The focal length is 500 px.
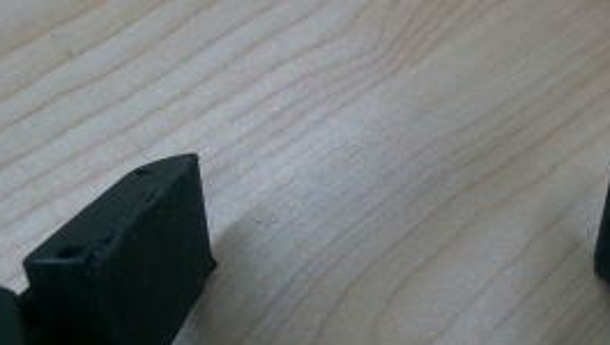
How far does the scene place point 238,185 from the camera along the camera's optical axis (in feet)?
0.38

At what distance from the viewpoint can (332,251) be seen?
0.10 m

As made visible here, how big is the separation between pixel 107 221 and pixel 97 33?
8.1 centimetres

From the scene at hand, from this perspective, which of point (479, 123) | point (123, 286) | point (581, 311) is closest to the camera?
point (123, 286)

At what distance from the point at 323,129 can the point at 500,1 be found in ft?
0.20

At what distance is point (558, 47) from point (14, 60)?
0.446 feet

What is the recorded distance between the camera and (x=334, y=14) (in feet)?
0.44

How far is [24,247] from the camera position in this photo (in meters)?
0.11

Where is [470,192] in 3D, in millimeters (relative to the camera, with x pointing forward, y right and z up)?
(108, 37, -4)

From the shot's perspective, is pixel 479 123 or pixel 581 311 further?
pixel 479 123

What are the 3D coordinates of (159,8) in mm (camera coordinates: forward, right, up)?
(139, -37, 43)

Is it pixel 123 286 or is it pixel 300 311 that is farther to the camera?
pixel 300 311

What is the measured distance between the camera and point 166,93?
12.7cm

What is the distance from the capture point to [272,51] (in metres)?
0.13

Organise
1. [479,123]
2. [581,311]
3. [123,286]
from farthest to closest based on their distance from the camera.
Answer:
[479,123] > [581,311] > [123,286]

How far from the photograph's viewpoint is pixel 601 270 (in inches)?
3.79

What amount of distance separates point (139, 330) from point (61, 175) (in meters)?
0.06

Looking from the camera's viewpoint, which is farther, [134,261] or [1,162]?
[1,162]

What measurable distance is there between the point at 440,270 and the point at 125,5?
105mm

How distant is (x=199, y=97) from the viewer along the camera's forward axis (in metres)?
0.12

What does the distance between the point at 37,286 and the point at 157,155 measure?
0.06 meters

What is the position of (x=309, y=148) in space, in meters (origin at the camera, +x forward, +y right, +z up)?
(0.116, 0.001, 0.005)

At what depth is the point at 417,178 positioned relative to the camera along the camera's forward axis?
11.0cm
